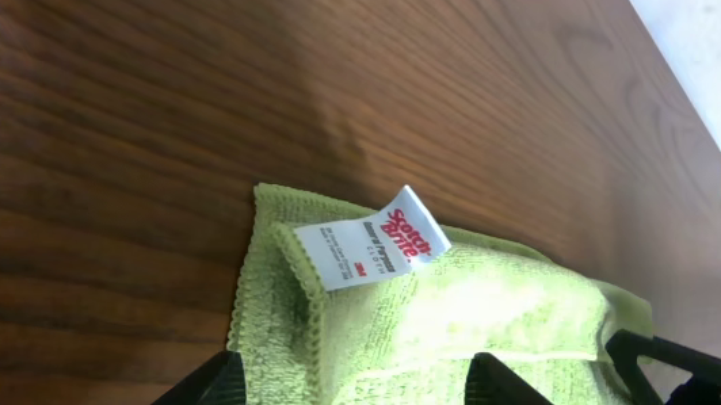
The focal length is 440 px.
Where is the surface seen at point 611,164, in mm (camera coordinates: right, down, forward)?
(199, -30, 352)

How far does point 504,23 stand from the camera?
242mm

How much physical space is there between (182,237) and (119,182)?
0.067ft

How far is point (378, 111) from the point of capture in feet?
0.55

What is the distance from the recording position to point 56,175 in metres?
0.10

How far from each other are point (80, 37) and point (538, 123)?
23.6 cm

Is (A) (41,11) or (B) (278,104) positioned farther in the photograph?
(B) (278,104)

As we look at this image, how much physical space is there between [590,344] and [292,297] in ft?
0.62

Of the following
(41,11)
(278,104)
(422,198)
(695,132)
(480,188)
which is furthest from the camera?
(695,132)

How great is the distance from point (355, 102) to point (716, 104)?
65.3 cm

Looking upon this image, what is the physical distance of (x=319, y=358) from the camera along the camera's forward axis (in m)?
0.11

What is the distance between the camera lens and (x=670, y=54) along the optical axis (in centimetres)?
50.1

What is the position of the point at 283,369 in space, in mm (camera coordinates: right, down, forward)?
(-22, 49, 126)

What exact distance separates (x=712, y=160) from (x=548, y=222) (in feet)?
1.93

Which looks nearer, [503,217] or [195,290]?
[195,290]

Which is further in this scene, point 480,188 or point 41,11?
point 480,188

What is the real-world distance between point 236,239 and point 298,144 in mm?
37

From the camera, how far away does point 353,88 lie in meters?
0.16

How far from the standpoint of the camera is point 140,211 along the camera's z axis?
4.20 inches

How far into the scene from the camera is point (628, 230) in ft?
1.23

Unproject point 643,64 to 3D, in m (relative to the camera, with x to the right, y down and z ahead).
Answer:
(0.270, -0.132, 0.427)

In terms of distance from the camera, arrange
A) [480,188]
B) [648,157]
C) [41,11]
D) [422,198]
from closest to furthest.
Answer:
[41,11] < [422,198] < [480,188] < [648,157]

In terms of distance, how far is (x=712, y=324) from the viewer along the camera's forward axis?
0.63m
